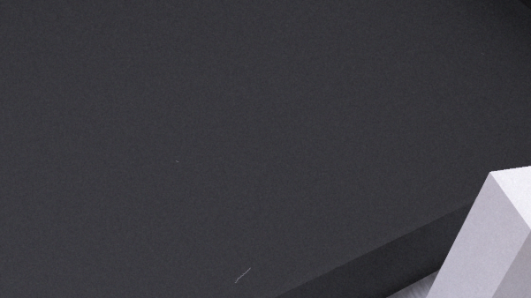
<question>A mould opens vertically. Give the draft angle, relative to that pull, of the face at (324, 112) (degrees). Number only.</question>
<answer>90</answer>
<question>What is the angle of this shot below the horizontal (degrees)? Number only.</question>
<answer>41</answer>
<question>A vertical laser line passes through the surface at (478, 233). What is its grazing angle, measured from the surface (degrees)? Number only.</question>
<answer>0</answer>
